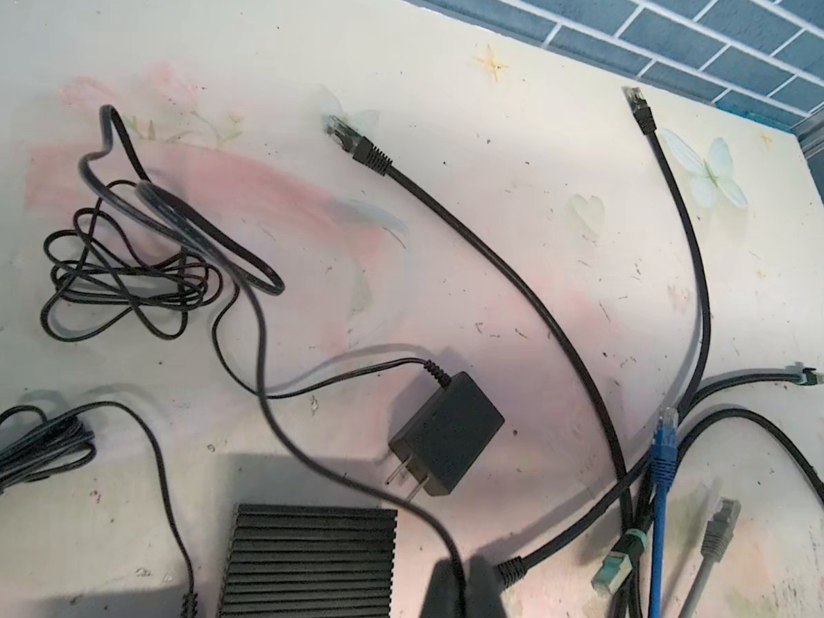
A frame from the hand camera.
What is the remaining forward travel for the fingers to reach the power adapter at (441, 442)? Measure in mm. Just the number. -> 117
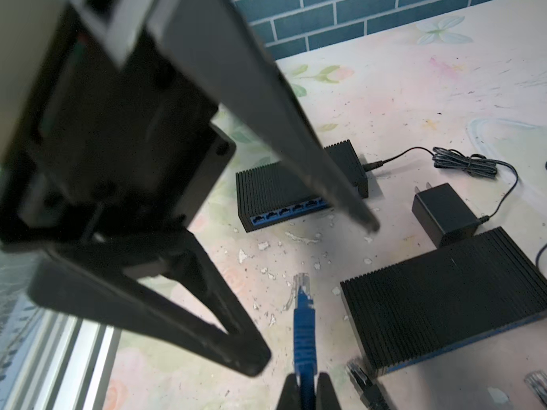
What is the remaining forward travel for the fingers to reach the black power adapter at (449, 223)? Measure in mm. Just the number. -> 150
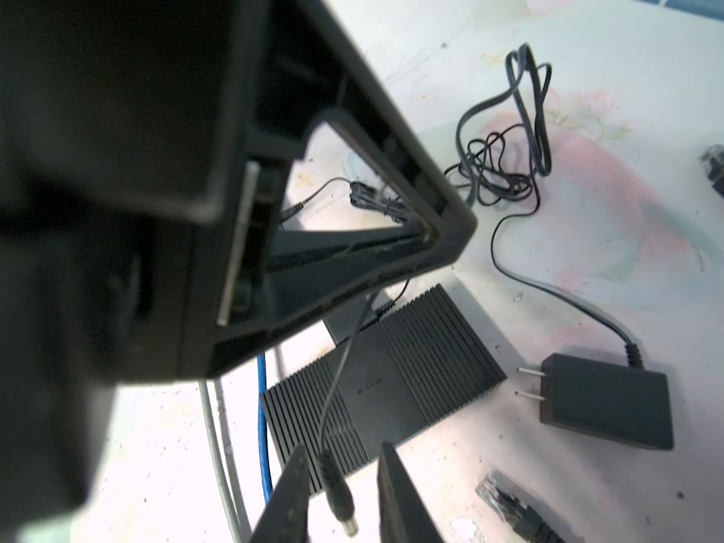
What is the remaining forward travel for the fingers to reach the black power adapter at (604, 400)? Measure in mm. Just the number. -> 52
